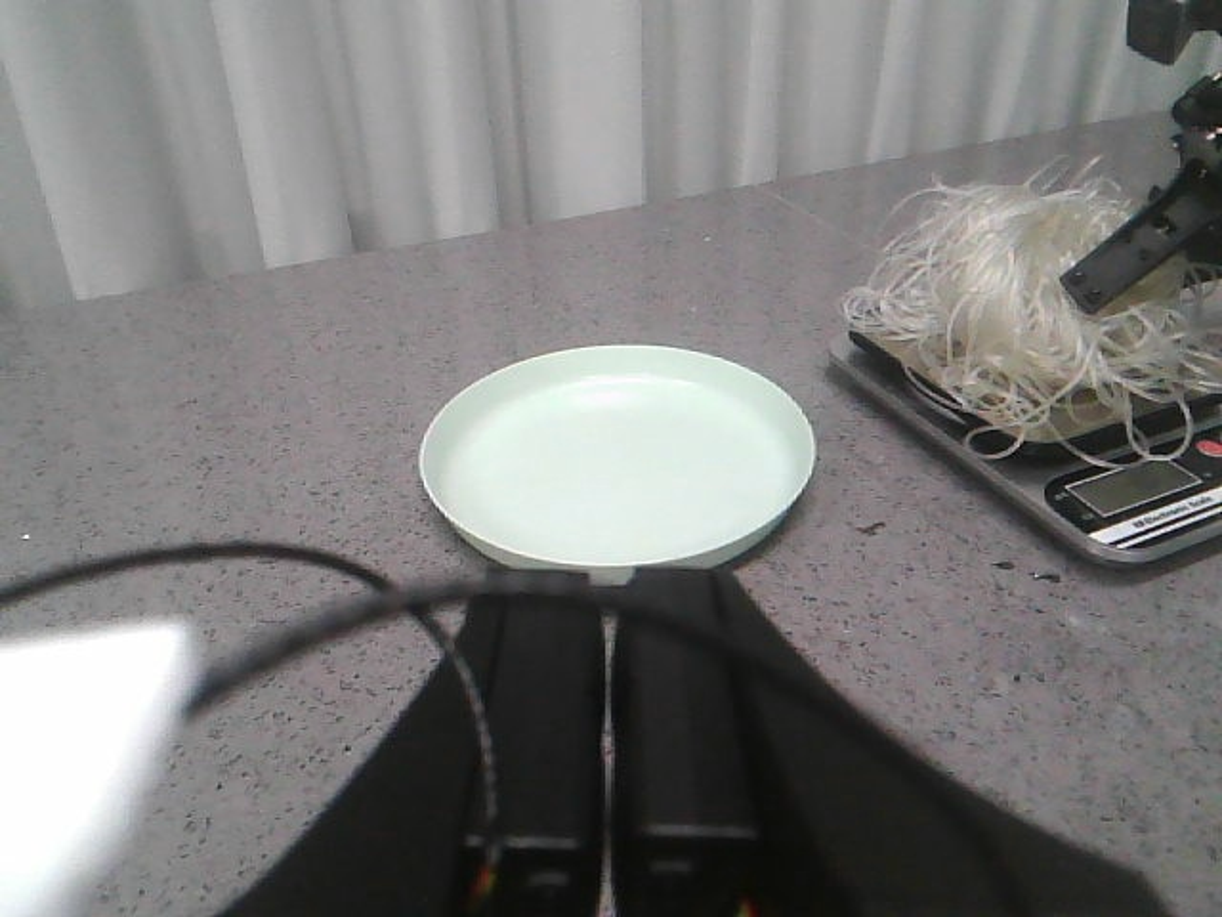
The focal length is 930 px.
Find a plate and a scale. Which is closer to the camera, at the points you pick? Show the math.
Plate: at (592, 459), depth ≈ 45.6 cm
Scale: at (1142, 511), depth ≈ 37.9 cm
Comparison: 37.9 < 45.6
Answer: scale
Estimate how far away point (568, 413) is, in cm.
49.3
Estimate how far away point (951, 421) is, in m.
0.430
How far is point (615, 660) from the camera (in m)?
0.102
